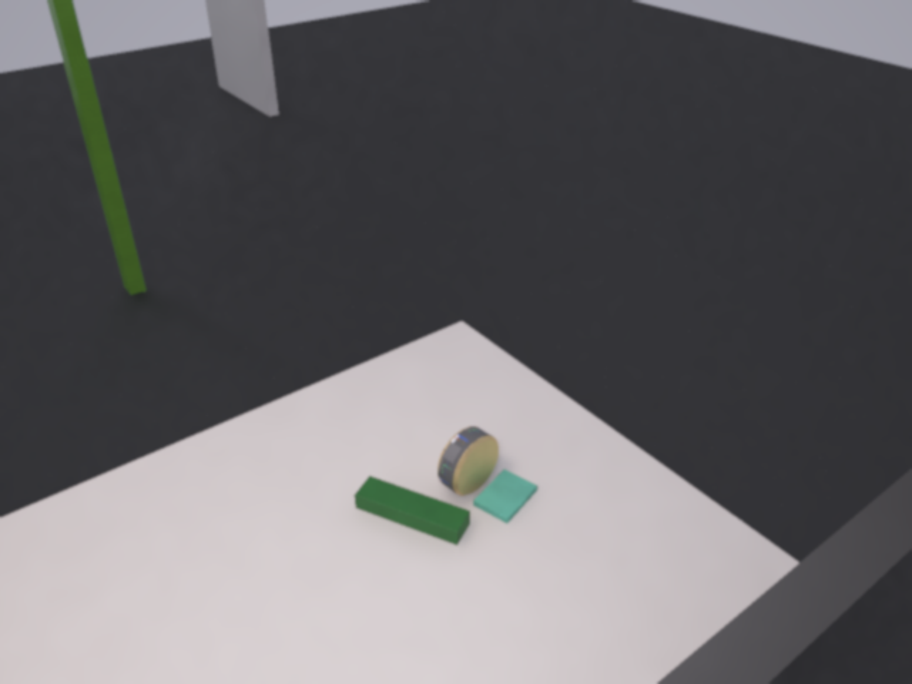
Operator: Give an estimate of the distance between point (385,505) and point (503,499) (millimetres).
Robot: 149
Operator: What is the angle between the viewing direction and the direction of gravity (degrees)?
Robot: 55
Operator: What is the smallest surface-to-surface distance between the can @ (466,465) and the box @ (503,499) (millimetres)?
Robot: 6
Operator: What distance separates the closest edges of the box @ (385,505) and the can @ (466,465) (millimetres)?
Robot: 19
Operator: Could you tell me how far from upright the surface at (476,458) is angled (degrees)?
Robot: 1
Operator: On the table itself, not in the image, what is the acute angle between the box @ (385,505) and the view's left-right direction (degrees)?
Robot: 25
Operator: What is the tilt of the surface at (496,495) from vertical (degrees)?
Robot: 90
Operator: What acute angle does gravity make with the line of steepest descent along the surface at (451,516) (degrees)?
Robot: 90
